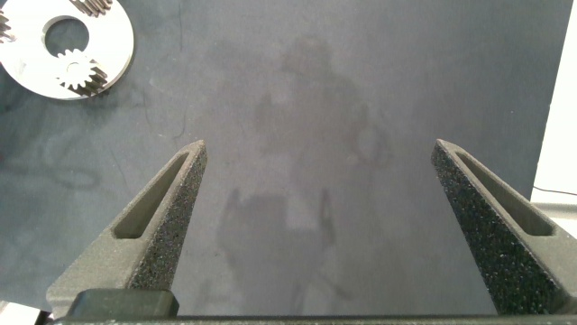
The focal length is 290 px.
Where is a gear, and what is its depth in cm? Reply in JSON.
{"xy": [83, 78], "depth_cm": 29.5}
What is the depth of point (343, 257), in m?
0.35
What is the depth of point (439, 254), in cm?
35.9
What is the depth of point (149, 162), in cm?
32.9
